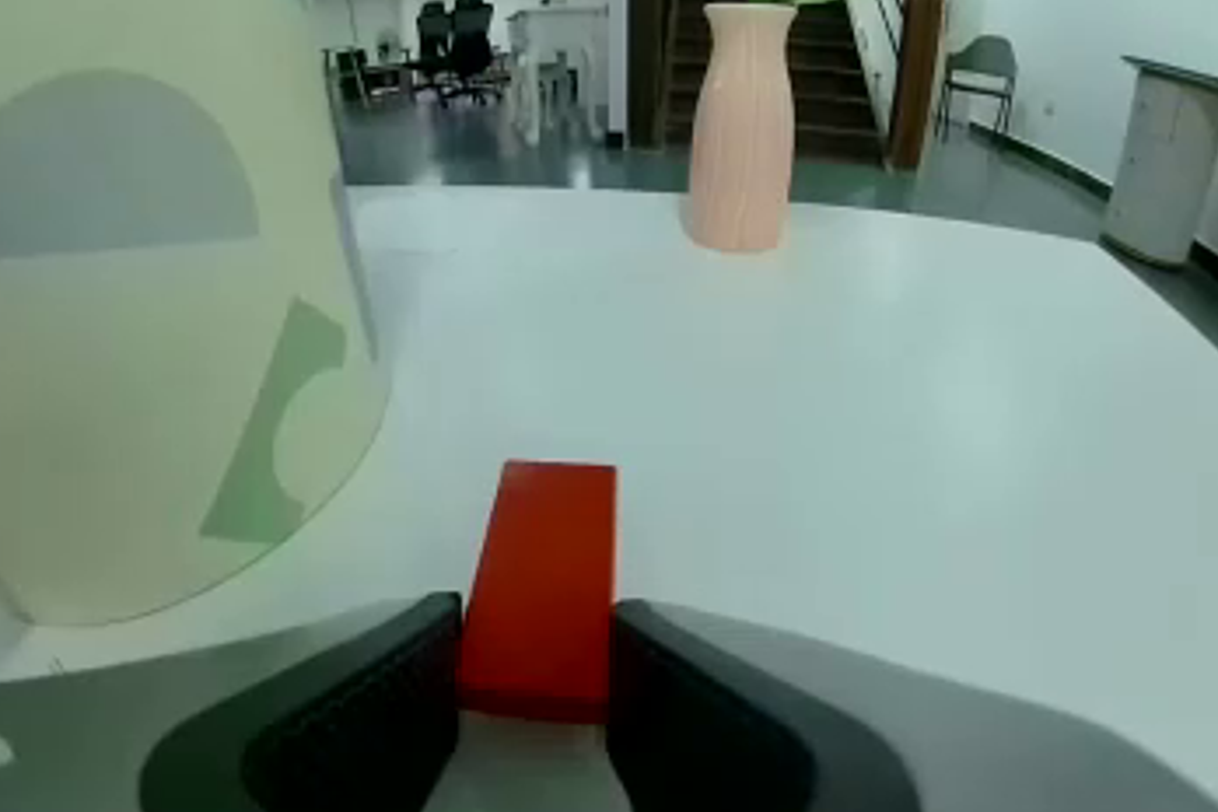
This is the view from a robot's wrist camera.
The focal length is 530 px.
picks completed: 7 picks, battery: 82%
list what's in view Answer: A red block, a ribbed vase, a large pale translucent object, a white table, gripper fingers, chairs and a staircase.
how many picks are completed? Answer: 7 picks
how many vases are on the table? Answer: There is one vase on the table.
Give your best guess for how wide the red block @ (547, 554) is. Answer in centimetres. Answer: roughly 3.0 cm
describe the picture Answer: A gripper holds a red block over a white table, with a pink vase further back, a pale translucent object on the left, and a room with stairs and chairs behind.
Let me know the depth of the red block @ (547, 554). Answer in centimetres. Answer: roughly 11.3 cm
